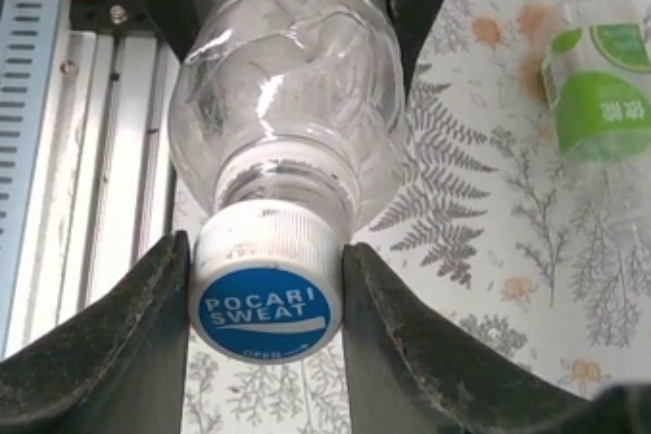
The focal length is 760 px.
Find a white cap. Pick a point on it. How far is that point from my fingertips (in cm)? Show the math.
Where the fingertips would meet: pixel (267, 257), depth ≈ 14.9 cm
White cap: pixel (265, 269), depth ≈ 13.1 cm
Forward = object depth − fingertip depth = 13.1 − 14.9 = -1.8 cm
Right of the fingertips ≈ 0.0 cm
Down from the fingertips ≈ 0.0 cm
Distance = √(forward² + right² + down²) = √((-1.8)² + 0.0² + 0.0²) = 1.8 cm
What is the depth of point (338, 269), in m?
0.138
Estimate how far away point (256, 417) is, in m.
0.443
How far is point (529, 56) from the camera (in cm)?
53.2
